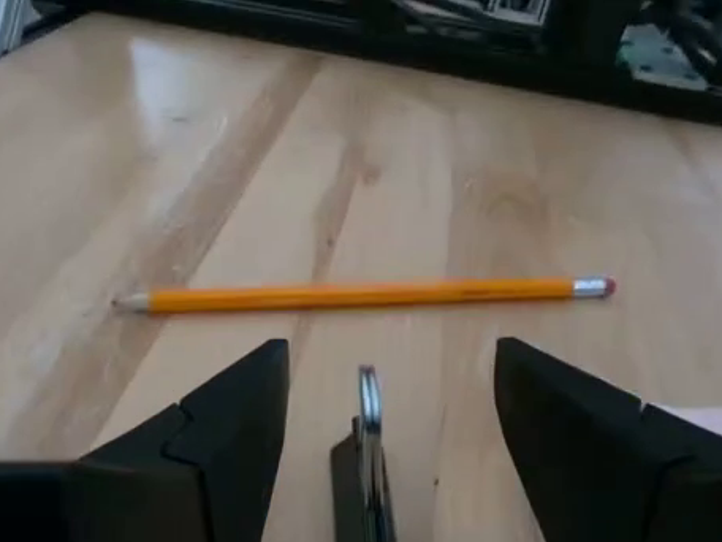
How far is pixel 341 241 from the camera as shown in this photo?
212mm

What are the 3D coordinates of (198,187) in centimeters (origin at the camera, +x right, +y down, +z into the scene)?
(-7.3, -3.7, 22.7)

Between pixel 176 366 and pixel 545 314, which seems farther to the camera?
pixel 545 314

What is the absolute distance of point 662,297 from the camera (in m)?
0.215

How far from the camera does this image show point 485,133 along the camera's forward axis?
0.994 ft

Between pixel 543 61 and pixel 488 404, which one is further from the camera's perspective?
pixel 543 61

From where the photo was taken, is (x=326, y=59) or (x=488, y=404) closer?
(x=488, y=404)

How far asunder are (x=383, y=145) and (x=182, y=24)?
0.207m

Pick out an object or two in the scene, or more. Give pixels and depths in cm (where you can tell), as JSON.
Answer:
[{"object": "small black binder clip", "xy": [366, 458]}, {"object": "orange pencil", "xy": [368, 295], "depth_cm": 18.6}]

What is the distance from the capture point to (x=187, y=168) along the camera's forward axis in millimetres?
236

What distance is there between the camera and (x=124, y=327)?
0.165 metres

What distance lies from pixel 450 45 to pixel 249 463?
34.1 centimetres

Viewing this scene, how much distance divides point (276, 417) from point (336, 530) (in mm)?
55

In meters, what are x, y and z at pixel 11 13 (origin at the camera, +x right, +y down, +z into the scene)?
(-0.217, -0.160, 0.305)

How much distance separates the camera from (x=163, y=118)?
0.269 metres

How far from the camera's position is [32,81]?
28.1cm

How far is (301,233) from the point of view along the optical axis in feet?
0.696

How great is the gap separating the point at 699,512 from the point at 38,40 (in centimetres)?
40.7
